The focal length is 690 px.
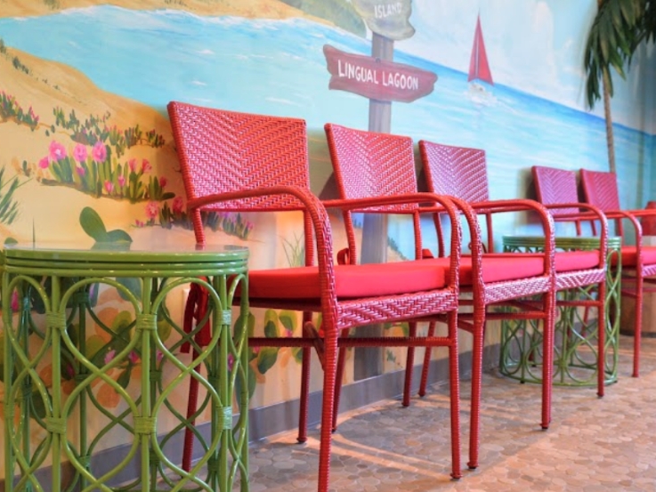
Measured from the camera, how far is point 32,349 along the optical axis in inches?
59.5

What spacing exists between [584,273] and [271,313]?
111cm

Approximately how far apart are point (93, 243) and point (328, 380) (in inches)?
22.6

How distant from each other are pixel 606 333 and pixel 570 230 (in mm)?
996

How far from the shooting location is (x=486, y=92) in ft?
10.2

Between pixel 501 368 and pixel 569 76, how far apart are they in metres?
1.76

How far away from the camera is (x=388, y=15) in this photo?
249 centimetres

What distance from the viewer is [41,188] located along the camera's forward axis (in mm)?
1519

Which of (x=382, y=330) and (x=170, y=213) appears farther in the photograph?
(x=382, y=330)

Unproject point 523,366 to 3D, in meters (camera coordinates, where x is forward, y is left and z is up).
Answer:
(2.92, -0.81, -0.50)

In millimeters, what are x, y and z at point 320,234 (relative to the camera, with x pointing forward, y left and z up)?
(1366, 14, 23)

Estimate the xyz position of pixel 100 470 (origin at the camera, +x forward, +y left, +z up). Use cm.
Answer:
(163, 54, -54)

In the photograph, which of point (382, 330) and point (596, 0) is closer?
point (382, 330)

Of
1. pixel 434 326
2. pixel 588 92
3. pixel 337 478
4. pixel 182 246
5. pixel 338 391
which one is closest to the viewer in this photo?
pixel 182 246

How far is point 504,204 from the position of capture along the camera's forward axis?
2.11 meters

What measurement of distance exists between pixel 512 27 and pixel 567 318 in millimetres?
1389

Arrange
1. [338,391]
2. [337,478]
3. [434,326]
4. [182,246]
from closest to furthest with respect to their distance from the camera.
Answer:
[182,246], [337,478], [338,391], [434,326]

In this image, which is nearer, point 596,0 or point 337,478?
point 337,478

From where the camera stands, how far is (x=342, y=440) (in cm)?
205

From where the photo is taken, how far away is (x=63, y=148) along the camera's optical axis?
1.56 metres

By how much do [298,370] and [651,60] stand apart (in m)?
3.98

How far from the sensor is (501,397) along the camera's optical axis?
2644mm

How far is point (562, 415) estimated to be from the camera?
2.39 meters
